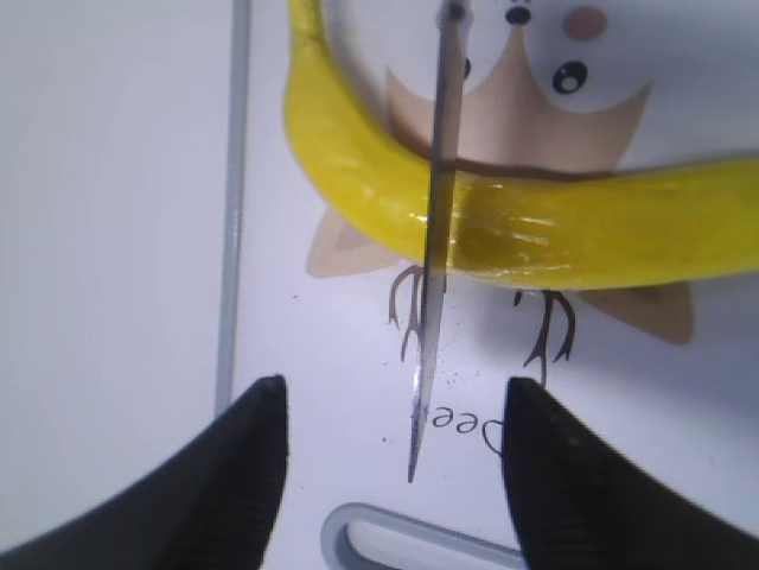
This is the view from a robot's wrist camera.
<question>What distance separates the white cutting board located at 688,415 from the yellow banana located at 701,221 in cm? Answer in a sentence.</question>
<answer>It comes to 7.7 cm.</answer>
